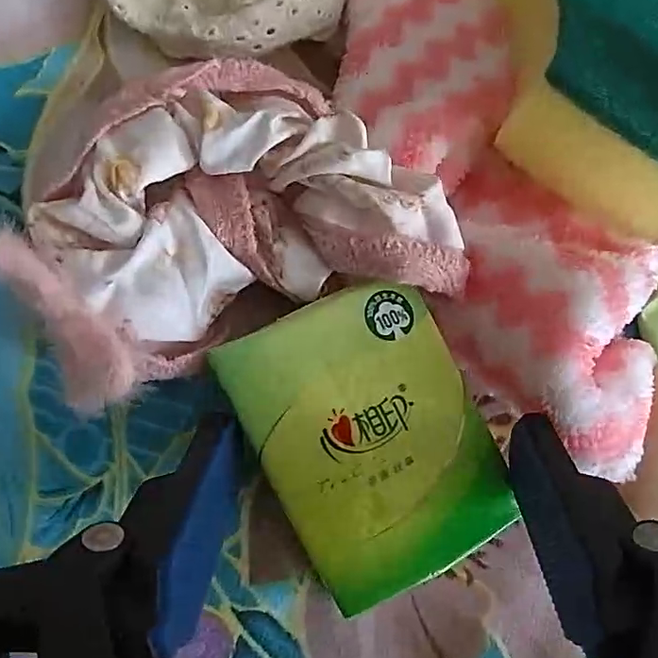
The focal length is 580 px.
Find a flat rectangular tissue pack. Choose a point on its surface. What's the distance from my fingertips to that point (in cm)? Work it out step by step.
Where the fingertips would meet: at (371, 430), depth ~ 13.1 cm
Flat rectangular tissue pack: at (370, 440), depth ~ 11.3 cm
Ahead = object depth - fingertip depth = 11.3 - 13.1 = -1.8 cm
Right of the fingertips ~ 0.0 cm
Down from the fingertips ~ -0.3 cm
Total distance = sqrt(ahead**2 + right**2 + down**2) = sqrt((-1.8)**2 + 0.0**2 + (-0.3)**2) = 1.8 cm
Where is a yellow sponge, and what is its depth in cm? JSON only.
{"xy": [610, 101], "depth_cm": 11.3}
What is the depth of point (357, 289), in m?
0.120
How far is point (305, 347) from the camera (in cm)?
11.6
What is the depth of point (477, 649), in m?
0.121
